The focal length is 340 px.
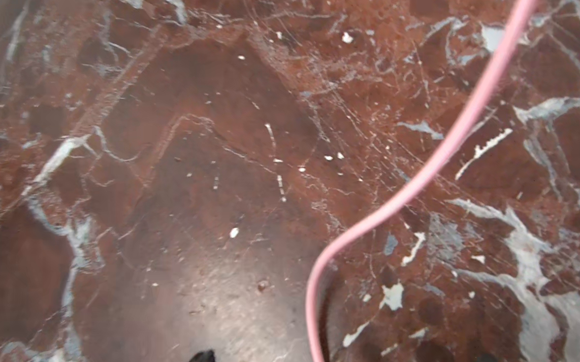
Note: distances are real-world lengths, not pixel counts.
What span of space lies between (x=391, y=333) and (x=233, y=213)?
3.69 inches

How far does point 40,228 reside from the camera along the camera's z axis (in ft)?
0.76

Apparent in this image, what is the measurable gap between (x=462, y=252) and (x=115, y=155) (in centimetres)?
20.3

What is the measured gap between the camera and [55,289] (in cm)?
21.5

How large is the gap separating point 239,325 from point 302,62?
13.1cm

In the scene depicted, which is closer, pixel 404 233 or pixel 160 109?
pixel 404 233

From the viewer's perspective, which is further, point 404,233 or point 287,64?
point 287,64

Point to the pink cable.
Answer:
(456, 141)

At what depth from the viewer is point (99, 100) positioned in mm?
246

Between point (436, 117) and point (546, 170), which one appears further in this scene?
point (436, 117)

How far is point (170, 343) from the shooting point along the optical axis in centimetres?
17.7

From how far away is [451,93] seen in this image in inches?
6.06

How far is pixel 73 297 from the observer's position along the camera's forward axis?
8.20 inches

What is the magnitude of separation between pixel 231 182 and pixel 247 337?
7.2cm

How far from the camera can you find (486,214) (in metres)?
0.14

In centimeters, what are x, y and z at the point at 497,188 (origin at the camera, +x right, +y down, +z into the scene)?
(8.9, 0.3, 13.5)

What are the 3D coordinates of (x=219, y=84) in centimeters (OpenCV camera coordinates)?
(-4.0, -5.4, 21.1)

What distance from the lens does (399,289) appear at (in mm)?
141
